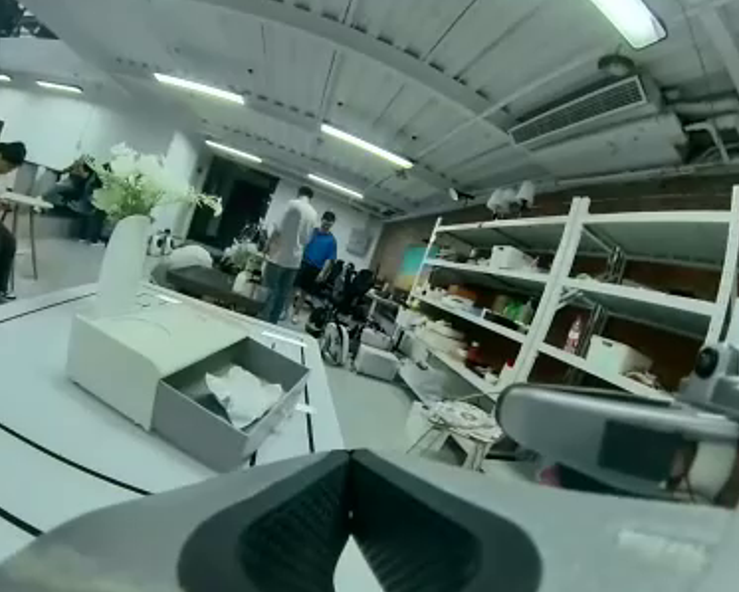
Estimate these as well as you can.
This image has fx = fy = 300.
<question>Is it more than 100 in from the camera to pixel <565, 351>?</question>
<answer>no</answer>
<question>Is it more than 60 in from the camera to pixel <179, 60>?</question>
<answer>yes</answer>
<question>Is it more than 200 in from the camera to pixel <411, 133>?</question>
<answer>no</answer>
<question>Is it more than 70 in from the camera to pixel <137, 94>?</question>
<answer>yes</answer>
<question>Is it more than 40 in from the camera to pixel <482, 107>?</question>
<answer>yes</answer>
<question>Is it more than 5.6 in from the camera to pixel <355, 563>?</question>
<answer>yes</answer>
